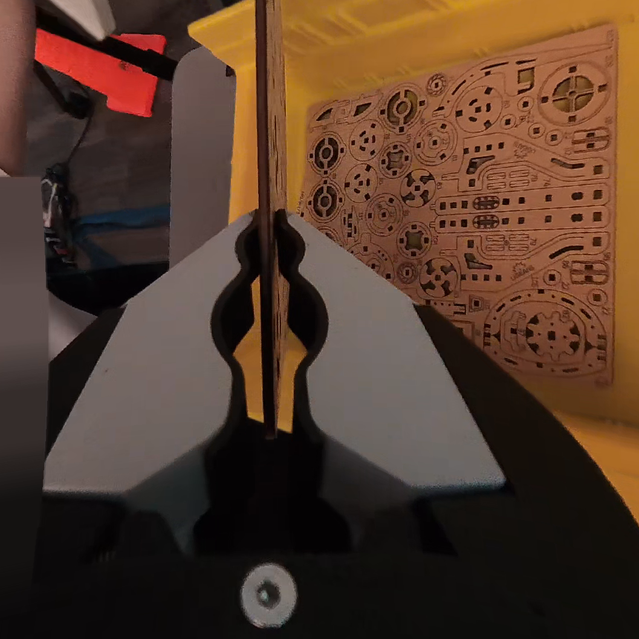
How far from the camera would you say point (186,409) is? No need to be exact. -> roughly 3 in
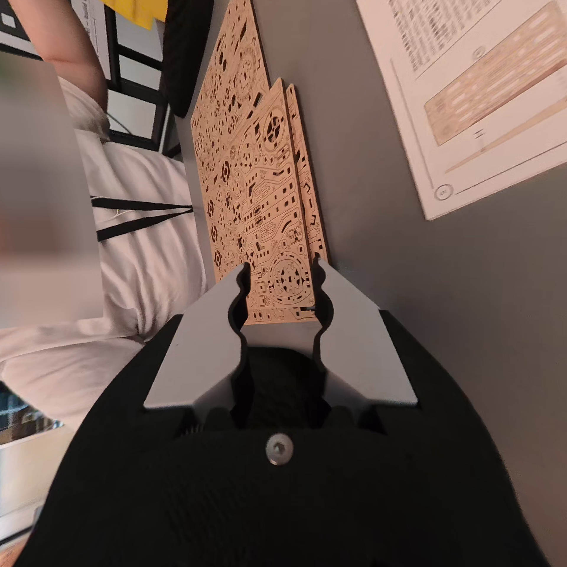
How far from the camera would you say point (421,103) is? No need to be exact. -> roughly 4 in
